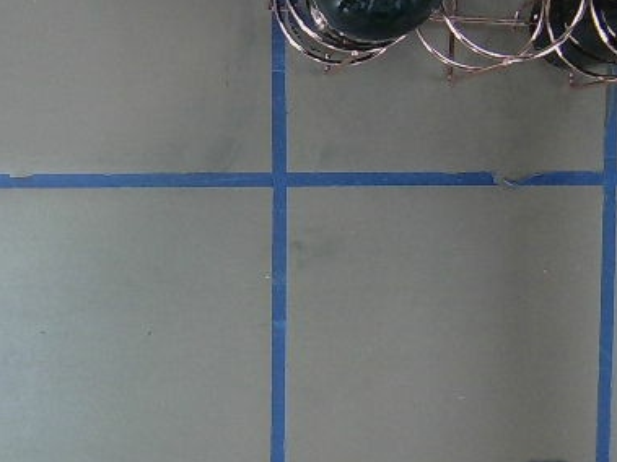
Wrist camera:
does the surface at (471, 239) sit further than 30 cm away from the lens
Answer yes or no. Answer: yes
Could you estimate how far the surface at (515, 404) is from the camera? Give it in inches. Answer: approx. 22.3 in
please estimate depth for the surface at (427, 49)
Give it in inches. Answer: approx. 21.1 in
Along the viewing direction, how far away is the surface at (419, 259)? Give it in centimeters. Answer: approx. 54.9 cm
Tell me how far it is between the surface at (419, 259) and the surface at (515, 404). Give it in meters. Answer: approx. 0.128 m
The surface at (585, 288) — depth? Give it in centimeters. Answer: approx. 56.5 cm
